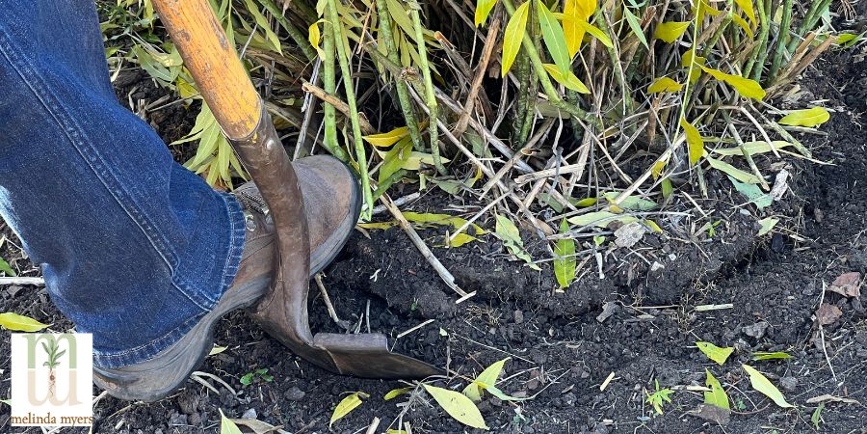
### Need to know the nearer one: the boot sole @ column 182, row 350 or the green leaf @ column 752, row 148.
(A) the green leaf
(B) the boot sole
(B) the boot sole

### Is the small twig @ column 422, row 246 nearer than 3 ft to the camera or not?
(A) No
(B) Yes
(A) No

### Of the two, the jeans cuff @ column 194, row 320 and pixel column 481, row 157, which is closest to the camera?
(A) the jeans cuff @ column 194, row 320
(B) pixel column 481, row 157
(A) the jeans cuff @ column 194, row 320

